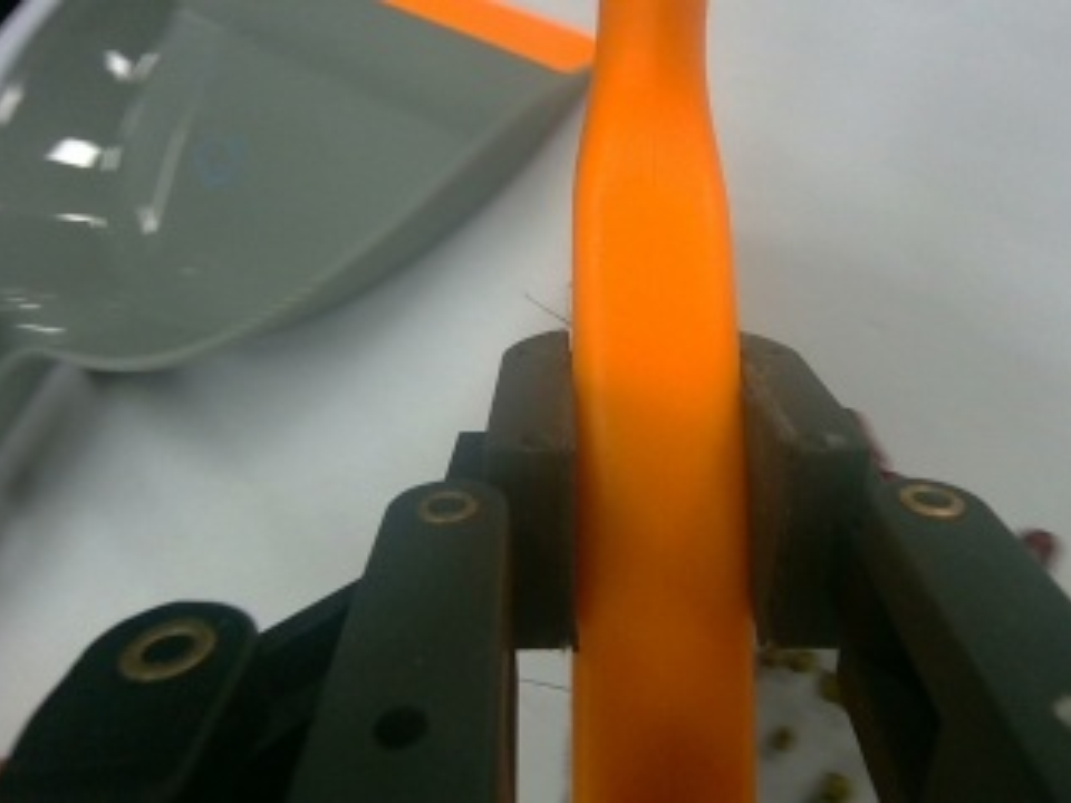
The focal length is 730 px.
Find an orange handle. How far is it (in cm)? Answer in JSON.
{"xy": [664, 684], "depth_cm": 7.7}
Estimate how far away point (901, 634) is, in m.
0.062
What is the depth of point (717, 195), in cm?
8.4
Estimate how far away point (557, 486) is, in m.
0.074
